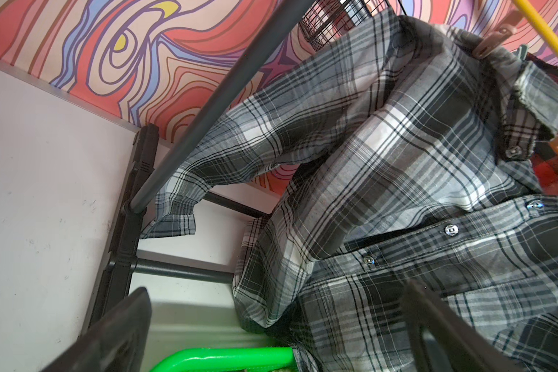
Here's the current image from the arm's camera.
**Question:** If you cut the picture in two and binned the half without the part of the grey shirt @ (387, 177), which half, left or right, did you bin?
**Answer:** Left

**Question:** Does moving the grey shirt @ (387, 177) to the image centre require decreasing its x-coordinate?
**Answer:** Yes

